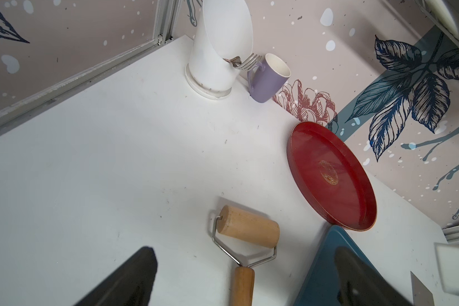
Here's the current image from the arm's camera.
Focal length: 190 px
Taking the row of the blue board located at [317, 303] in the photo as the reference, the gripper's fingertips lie above it.
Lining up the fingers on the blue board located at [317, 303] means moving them 11 cm right and 26 cm down.
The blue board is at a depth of 30 cm.
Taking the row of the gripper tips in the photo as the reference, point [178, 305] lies below it.
